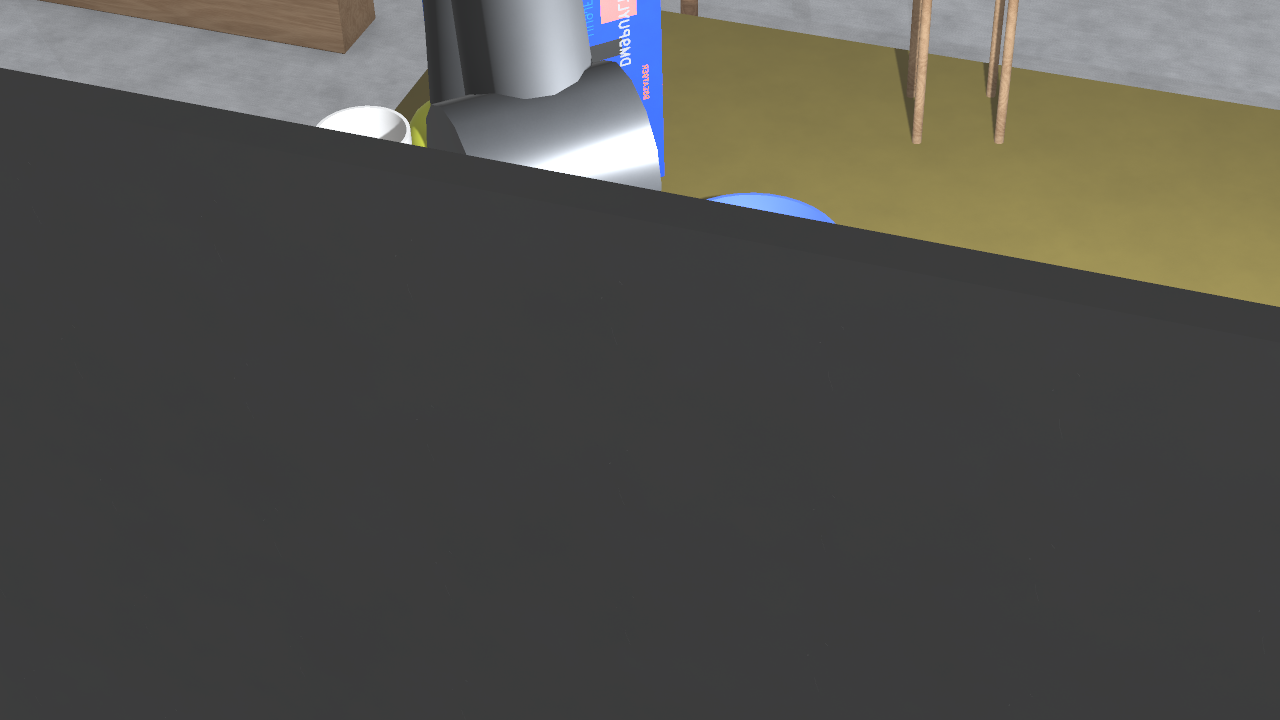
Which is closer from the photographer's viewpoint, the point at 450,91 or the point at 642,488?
the point at 642,488

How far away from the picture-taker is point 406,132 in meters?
1.665

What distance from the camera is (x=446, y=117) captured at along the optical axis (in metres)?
0.992

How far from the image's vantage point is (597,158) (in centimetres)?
99.4

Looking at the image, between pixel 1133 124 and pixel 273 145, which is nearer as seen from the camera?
pixel 273 145

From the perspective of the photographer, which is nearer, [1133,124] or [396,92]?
[1133,124]

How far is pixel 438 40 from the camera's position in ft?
3.982

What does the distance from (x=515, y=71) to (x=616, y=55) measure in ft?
2.170

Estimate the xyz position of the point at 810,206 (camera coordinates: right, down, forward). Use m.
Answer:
(0.138, -0.124, 1.649)

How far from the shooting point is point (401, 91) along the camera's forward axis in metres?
3.186

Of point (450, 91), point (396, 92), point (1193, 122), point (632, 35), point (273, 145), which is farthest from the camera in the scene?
point (396, 92)

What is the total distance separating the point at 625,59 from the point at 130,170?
2.796 ft

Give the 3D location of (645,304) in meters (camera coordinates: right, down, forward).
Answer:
(0.002, -0.022, 0.796)

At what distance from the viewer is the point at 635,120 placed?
100.1cm

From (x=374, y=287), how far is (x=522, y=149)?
16.7 centimetres

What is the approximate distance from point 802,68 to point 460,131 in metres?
0.941

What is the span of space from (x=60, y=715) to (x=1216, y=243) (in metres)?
0.995

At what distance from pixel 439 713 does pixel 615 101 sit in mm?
317

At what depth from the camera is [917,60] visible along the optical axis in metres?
1.812

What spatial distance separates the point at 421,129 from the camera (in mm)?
1718

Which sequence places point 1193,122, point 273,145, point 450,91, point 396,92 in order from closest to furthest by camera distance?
1. point 273,145
2. point 450,91
3. point 1193,122
4. point 396,92

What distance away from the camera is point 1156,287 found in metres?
0.731

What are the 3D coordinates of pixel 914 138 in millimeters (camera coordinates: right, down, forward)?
(240, -194, 1777)
